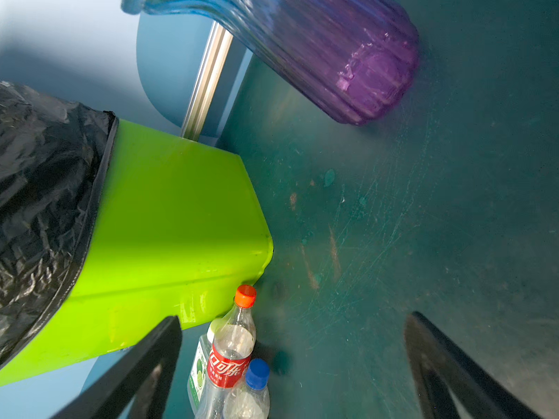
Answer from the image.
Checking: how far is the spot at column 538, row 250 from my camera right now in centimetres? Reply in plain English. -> Depth: 14.8 centimetres.
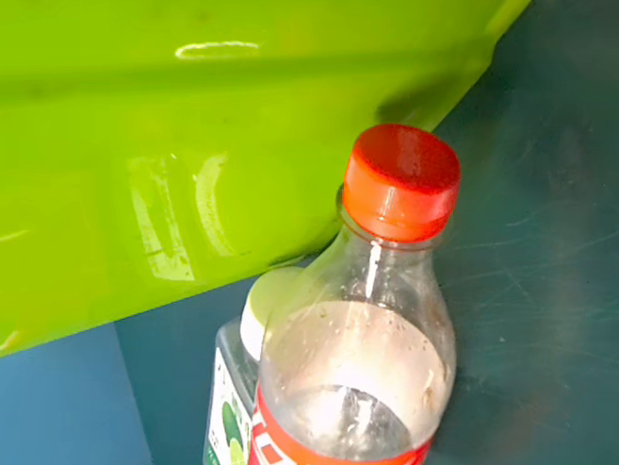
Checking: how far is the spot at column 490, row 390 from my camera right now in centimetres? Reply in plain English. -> Depth: 20.0 centimetres.
